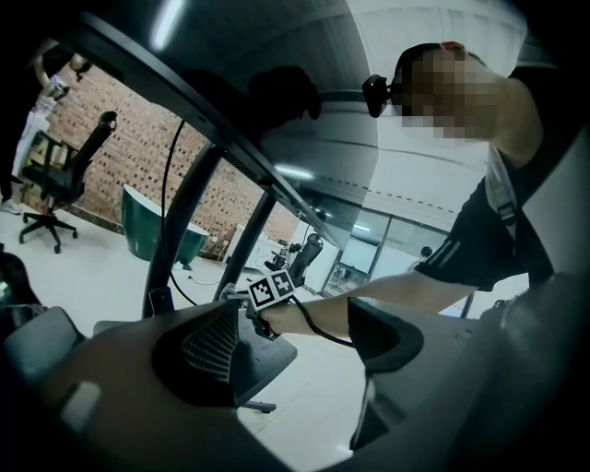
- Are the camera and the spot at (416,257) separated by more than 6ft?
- yes
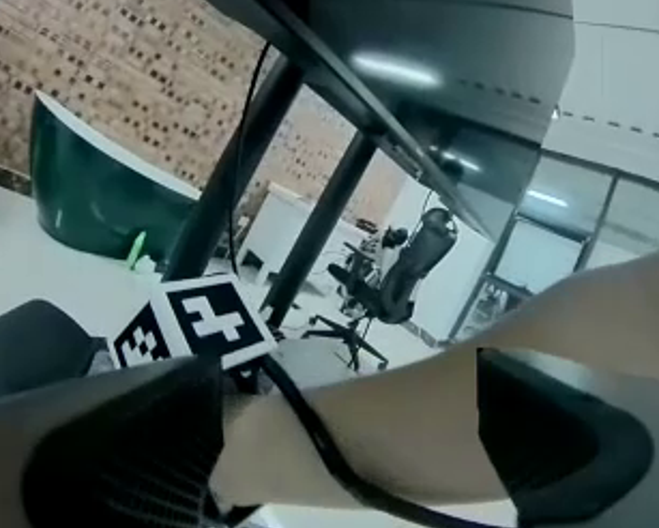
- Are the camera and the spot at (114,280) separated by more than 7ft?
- no
